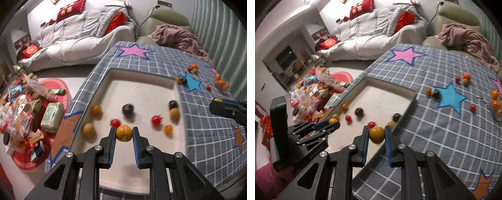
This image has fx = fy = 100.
<question>Determine whether point (357,163) is positioned farther from the camera than point (328,72). Return a boolean.</question>
<answer>False</answer>
<question>Which one's further back, the checked cloth @ (432,130) or the yellow-brown fruit @ (377,135)? Answer in a sentence.</question>
<answer>The checked cloth is further.</answer>
<question>Is point (340,146) in excess of 20 cm from the lens? Return a boolean.</question>
<answer>True</answer>
<question>Estimate how far from the lens point (327,108) is. Answer in a sentence.</question>
<answer>It's roughly 58 cm from the lens.</answer>
